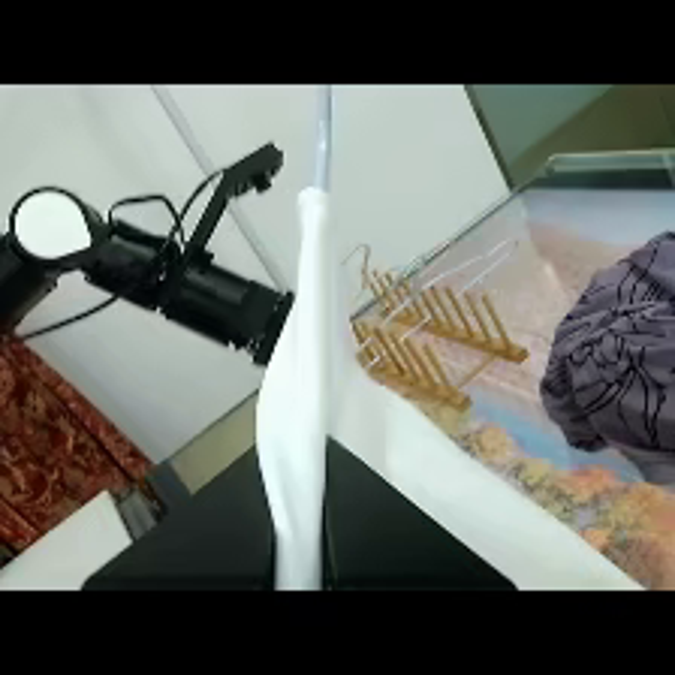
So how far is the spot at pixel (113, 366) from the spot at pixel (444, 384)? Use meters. Approximately 0.644 m
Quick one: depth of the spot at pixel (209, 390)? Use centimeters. Approximately 136.3 cm
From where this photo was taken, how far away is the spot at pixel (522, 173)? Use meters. Approximately 1.512 m
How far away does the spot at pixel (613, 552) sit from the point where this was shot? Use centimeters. Approximately 59.6 cm
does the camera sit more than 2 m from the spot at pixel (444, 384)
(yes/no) No
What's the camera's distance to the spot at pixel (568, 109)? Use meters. Approximately 1.771 m
